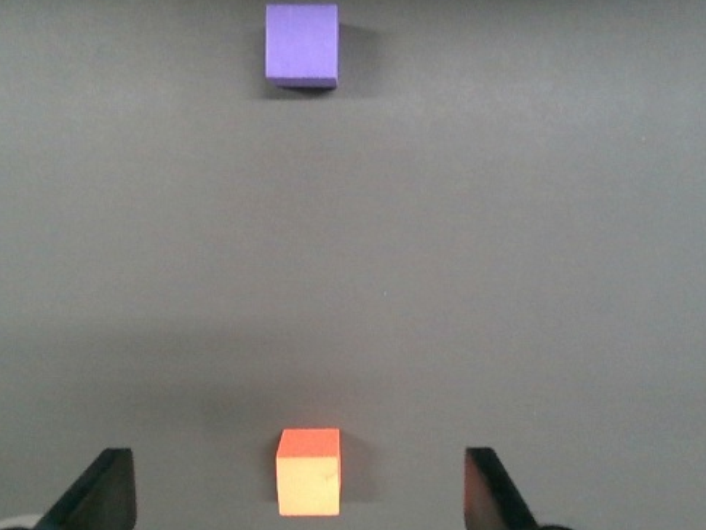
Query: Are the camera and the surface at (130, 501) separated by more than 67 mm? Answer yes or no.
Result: yes
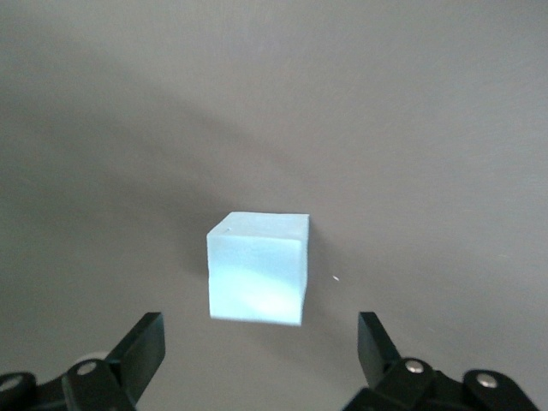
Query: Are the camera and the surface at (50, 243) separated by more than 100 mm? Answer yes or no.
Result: yes
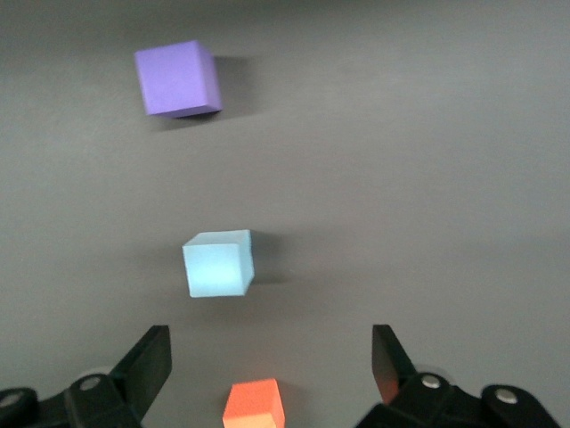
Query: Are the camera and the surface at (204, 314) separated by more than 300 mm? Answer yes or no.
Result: yes
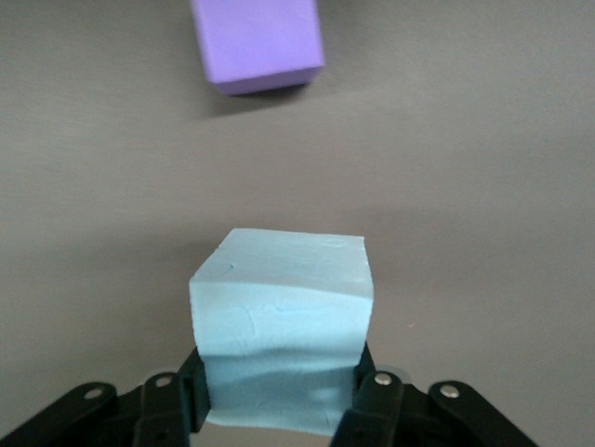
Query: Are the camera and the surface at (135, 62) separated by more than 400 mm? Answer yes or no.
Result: no
